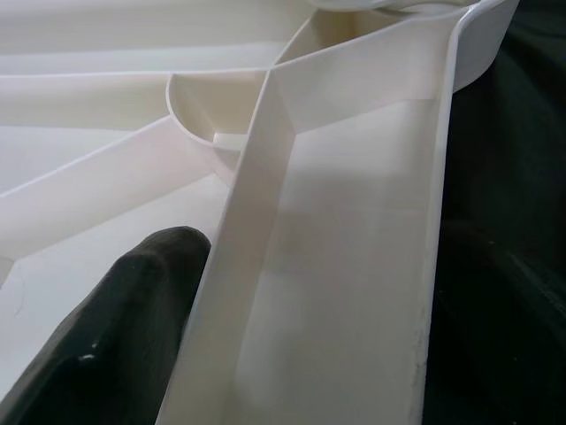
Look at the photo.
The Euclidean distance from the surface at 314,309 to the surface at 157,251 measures 1.8 in.
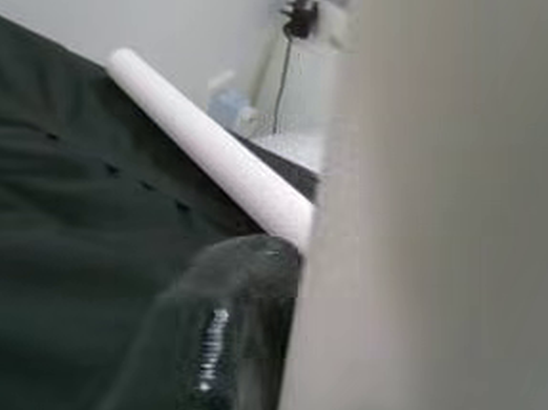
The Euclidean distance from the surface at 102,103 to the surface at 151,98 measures 1.6 in.
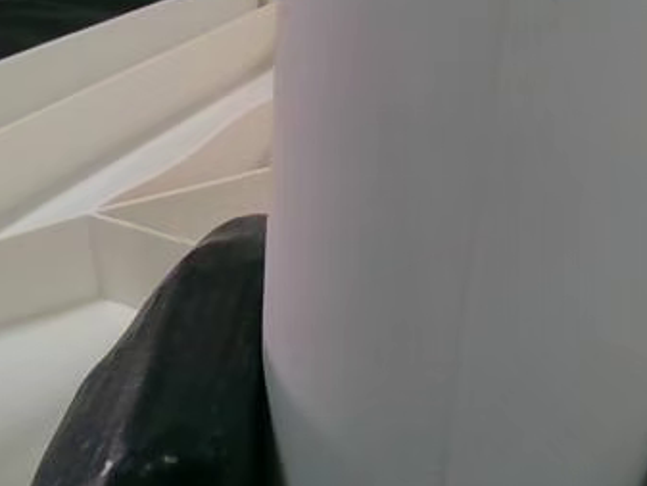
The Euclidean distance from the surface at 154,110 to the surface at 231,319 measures 11.2 in.
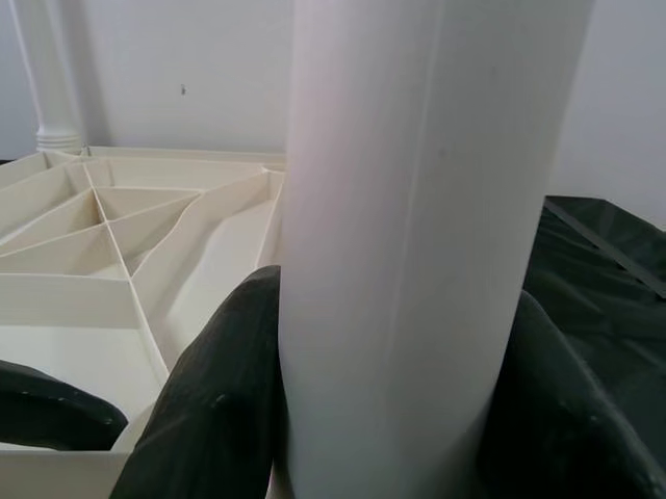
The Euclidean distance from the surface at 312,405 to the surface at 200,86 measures 22.6 in.
